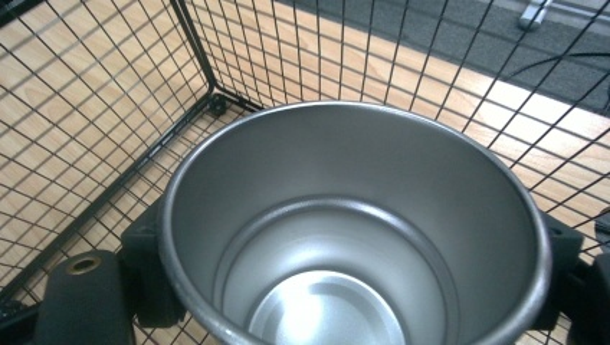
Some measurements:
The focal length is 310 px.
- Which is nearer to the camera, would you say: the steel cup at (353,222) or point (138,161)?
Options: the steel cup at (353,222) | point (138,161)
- the steel cup at (353,222)
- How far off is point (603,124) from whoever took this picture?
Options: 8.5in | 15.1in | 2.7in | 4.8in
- 8.5in
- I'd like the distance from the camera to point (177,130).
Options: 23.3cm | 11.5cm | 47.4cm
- 23.3cm
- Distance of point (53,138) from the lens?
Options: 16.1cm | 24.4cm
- 24.4cm
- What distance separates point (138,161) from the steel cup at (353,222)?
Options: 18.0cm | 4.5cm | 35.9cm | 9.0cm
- 18.0cm
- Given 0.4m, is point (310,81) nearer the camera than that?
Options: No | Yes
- Yes
